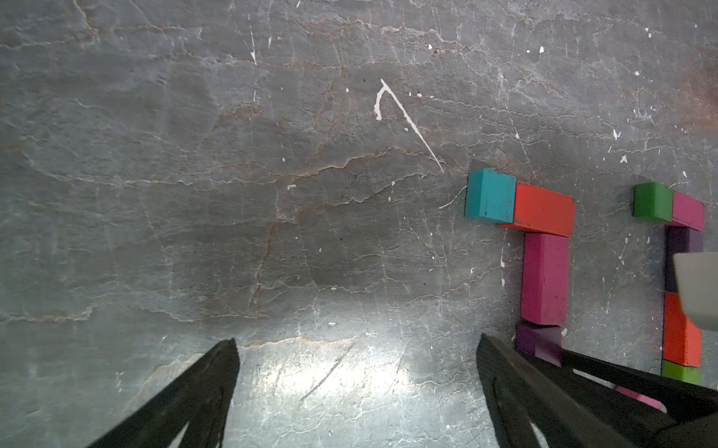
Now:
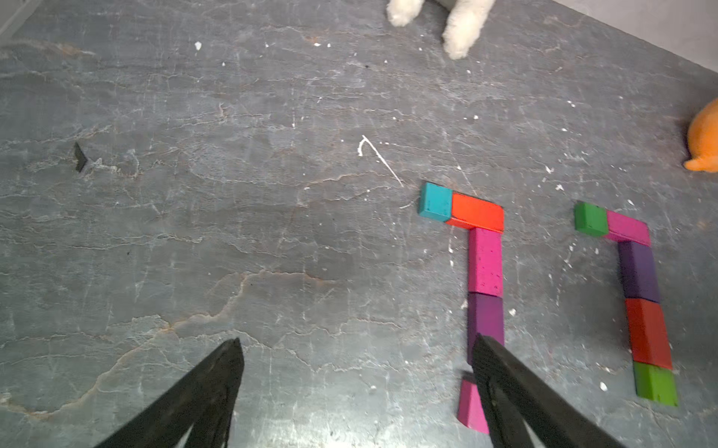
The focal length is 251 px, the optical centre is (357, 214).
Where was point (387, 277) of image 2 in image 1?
[423, 318]
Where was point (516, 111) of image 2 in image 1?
[589, 41]
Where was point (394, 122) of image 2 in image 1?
[430, 55]
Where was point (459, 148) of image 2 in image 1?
[518, 104]
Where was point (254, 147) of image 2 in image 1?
[177, 106]
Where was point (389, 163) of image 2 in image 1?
[423, 132]
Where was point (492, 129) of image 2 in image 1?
[560, 71]
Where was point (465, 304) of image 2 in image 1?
[515, 334]
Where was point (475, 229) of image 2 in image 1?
[539, 234]
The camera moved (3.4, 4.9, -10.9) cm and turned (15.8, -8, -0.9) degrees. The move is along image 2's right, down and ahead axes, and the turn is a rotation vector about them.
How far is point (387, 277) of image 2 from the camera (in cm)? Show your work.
Match in image 1: (423, 318)
Lens distortion: small
With the camera's turn undone = (423, 318) rotated by (-15.8, 8, 0.9) degrees = (476, 423)
Shift in y = 423 - 277 = 146 px
Pixels from centre = 423 - 214 = 209 px
Depth = (focal length · move down - pixels from centre · move ahead) / shift = (251 · 4.9 - 209 · (-10.9)) / 146 = (1229.9 - (-2278.1)) / 146 = 3508 / 146 = 24.0 cm
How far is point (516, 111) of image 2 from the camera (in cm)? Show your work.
Match in image 1: (589, 41)
Lens distortion: small, but non-square pixels can throw off triangulation
Depth by eye ≈ 33.9 cm
